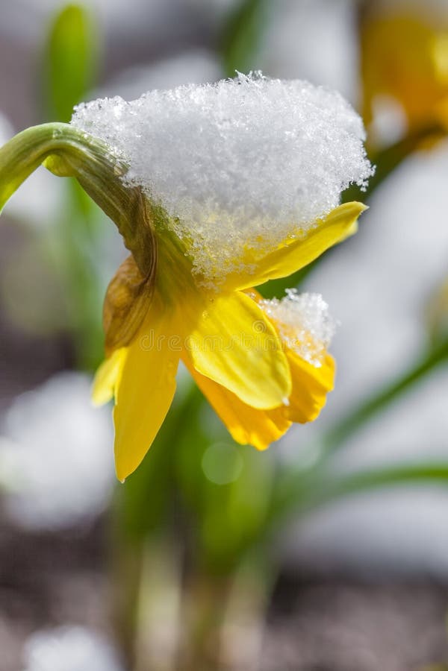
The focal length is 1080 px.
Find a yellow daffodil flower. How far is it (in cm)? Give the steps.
Position in the image: (213, 348)
Opposite edges: (96, 402), (363, 209)
Apparent size = √((363 − 96)² + (402 − 209)²) = 329 px
Actual size ≈ 4.5 cm
Depth = focal length × actual size / apparent size = 1080 × 4.5 / 329 = 14.8 cm
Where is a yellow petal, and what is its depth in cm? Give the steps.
Position in the image: (143, 394)
Opposite edges: (122, 479), (161, 316)
Apparent size = √((161 − 122)² + (479 − 316)²) = 168 px
Actual size ≈ 2.3 cm
Depth = focal length × actual size / apparent size = 1080 × 2.3 / 168 = 14.8 cm
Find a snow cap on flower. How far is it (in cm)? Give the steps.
Position in the image: (235, 162)
Opposite edges: (72, 121), (369, 173)
Apparent size = √((369 − 72)² + (173 − 121)²) = 302 px
Actual size ≈ 3.8 cm
Depth = focal length × actual size / apparent size = 1080 × 3.8 / 302 = 13.6 cm
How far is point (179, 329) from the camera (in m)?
0.149
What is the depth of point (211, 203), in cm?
13.6
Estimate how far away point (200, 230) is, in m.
0.140
